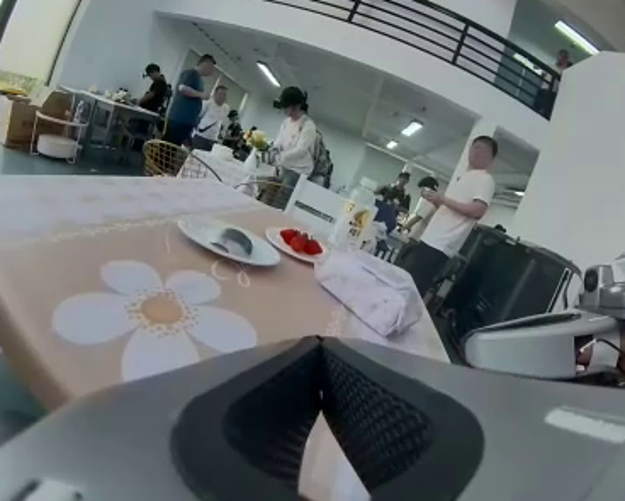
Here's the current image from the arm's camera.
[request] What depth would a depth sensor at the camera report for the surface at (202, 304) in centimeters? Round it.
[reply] About 26 centimeters.
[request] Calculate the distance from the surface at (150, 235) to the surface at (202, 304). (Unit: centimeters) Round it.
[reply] About 15 centimeters.
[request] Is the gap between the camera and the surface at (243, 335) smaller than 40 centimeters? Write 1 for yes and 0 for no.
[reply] 1
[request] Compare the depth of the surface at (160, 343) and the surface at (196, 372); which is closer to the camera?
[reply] The surface at (196, 372).
